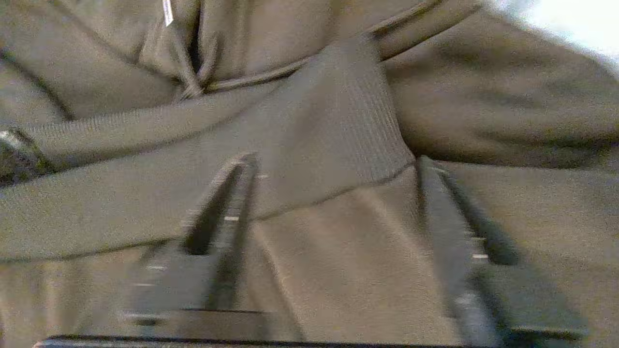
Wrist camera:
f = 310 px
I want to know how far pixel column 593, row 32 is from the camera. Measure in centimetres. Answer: Roughly 13.1 cm from the viewpoint.
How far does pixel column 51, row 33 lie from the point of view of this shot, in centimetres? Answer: About 19.7 cm.
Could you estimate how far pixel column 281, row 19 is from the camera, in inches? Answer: It's 6.0 in away.
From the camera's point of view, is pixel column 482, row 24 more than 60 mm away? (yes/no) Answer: Yes
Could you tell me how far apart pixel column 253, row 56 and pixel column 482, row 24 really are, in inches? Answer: Around 4.3 in.
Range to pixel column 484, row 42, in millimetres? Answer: About 132 mm.
